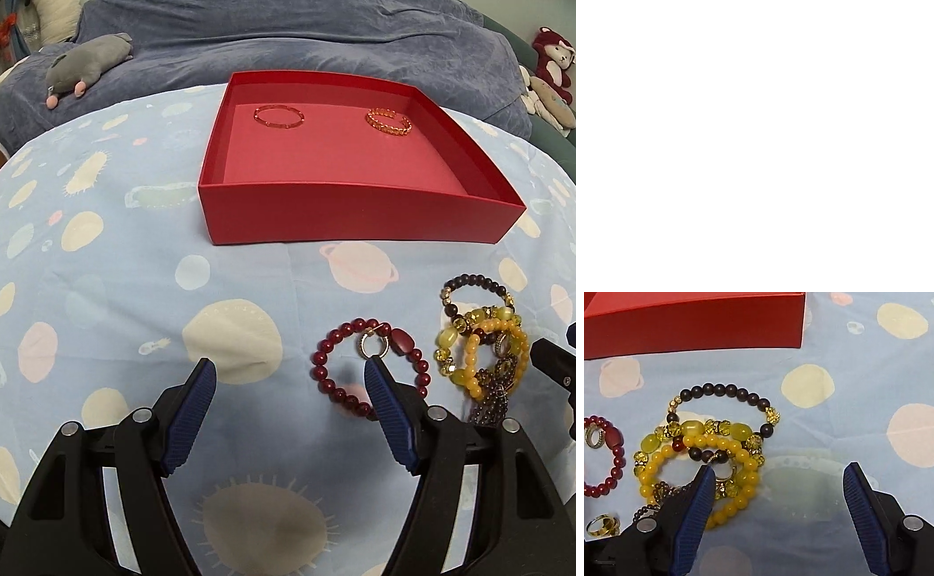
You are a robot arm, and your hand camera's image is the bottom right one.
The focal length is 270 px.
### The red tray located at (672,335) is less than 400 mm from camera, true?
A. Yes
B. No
A. Yes

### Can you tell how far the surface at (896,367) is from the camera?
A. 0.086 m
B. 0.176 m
B. 0.176 m

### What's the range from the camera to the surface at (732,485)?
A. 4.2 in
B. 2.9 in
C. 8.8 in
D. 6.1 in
D. 6.1 in

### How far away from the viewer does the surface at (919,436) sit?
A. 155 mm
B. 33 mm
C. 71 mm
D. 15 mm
A. 155 mm

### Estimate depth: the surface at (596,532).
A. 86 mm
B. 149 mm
B. 149 mm

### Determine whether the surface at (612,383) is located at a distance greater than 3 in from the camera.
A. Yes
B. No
A. Yes

